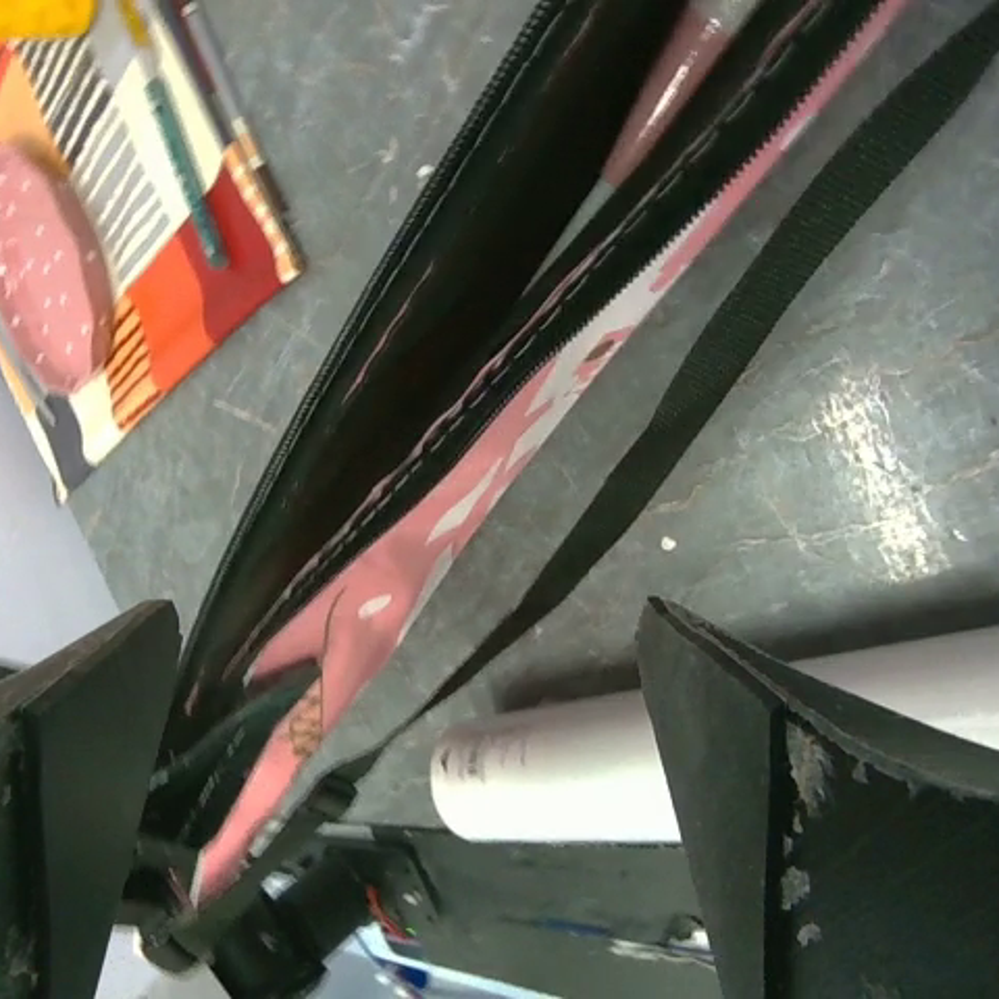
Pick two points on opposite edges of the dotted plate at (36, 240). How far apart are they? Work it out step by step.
Actual size ≈ 18.8 cm
Edge pixels: (4, 145), (83, 381)
Apparent size = √((83 - 4)² + (381 - 145)²) = 249 px
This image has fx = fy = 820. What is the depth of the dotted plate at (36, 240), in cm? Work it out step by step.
Depth = focal length × actual size / apparent size = 820 × 18.8 / 249 = 61.9 cm
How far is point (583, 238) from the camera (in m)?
0.178
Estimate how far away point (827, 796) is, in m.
0.081
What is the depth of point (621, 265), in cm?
17.4
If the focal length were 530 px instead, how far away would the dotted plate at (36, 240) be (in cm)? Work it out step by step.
Depth = focal length × actual size / apparent size = 530 × 18.8 / 249 = 40.0 cm
